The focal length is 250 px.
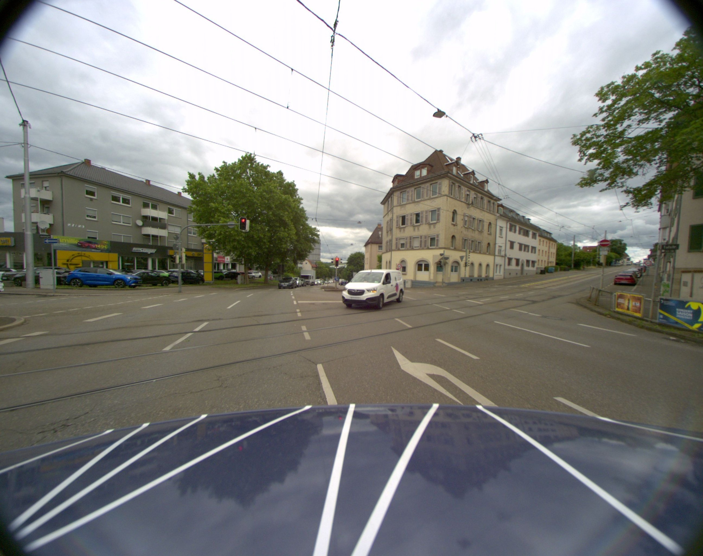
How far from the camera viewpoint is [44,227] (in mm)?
28517

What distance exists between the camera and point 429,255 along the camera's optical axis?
3055 cm

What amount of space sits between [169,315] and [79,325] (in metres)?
2.35

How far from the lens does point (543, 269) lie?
56802mm

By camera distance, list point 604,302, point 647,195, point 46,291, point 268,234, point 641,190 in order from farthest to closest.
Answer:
point 268,234, point 46,291, point 604,302, point 641,190, point 647,195

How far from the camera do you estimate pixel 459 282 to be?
31.5m

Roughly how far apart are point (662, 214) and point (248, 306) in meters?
47.4

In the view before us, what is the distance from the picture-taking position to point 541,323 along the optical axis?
948 cm

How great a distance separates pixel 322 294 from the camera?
1998 cm

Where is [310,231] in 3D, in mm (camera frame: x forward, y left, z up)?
(46637, 7923, 9183)

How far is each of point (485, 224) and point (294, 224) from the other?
28.8 meters

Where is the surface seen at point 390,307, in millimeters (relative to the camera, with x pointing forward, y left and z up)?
(12460, -1900, -1331)

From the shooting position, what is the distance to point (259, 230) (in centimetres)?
2926

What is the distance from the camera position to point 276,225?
3129cm

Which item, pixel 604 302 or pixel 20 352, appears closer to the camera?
pixel 20 352

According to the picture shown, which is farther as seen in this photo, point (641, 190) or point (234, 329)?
point (641, 190)

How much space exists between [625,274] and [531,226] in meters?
19.1

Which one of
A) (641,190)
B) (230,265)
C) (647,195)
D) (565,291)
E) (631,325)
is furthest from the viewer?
(230,265)

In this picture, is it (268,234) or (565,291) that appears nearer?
(565,291)

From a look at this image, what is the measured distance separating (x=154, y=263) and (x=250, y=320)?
42.1 meters

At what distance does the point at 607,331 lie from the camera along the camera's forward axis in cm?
855

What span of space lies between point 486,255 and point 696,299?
25.5m

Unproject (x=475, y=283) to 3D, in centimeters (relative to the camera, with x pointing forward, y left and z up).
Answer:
(3222, -1597, -40)
